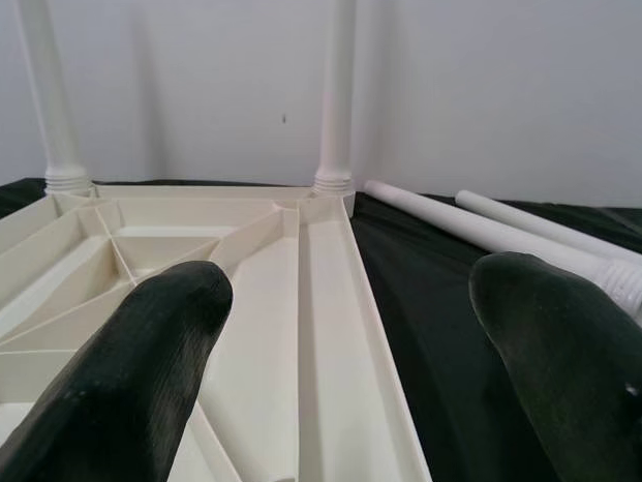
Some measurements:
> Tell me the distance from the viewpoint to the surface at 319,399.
about 0.215 metres
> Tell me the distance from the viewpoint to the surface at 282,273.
about 0.366 metres
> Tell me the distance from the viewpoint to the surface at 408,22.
about 0.539 metres
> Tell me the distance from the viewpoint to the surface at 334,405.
about 0.211 metres
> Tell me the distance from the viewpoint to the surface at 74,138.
about 0.489 metres
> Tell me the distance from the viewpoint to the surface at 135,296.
about 0.075 metres
